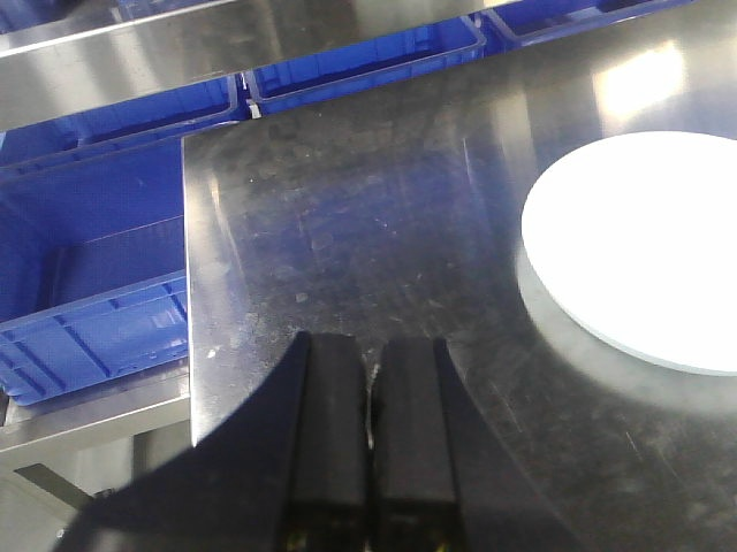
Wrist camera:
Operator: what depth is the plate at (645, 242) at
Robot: Approximately 34.9cm.
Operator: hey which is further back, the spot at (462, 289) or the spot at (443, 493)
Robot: The spot at (462, 289).
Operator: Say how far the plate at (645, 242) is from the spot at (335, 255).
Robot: Approximately 19.5cm.
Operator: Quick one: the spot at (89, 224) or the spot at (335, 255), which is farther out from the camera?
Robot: The spot at (89, 224).
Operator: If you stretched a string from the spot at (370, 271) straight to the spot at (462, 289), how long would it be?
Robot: Approximately 6.1cm.
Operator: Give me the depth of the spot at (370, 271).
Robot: Approximately 37.7cm.
